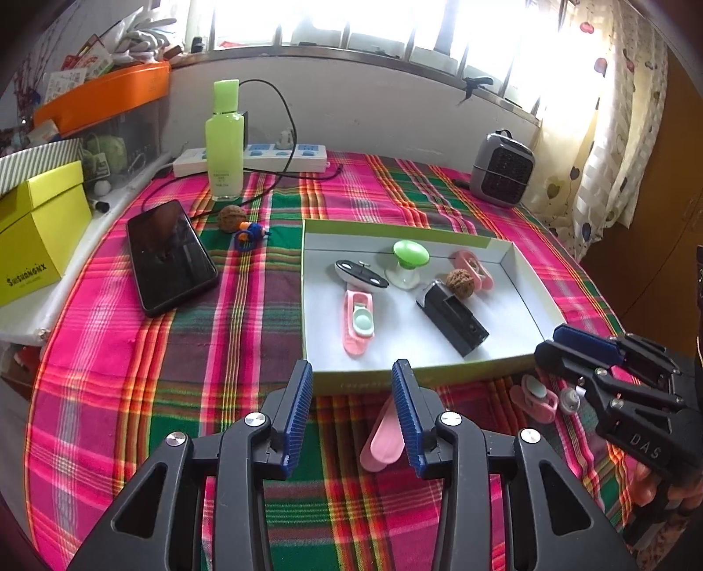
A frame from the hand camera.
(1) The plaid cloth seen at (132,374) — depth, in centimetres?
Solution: roughly 14.3 cm
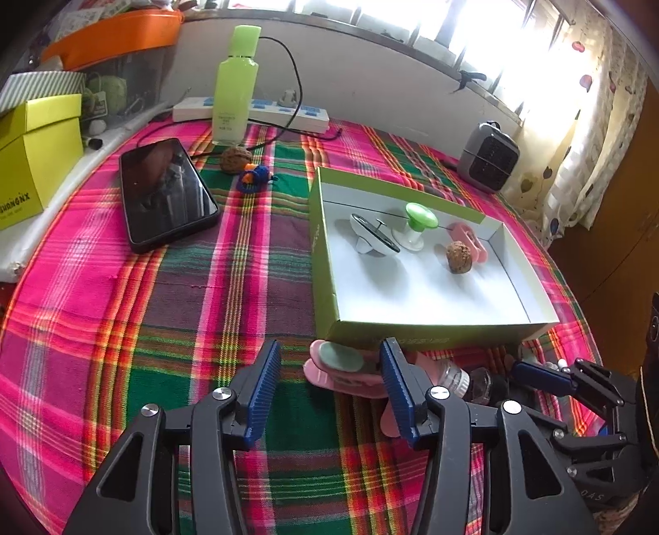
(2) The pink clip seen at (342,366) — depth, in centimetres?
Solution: roughly 11.5 cm
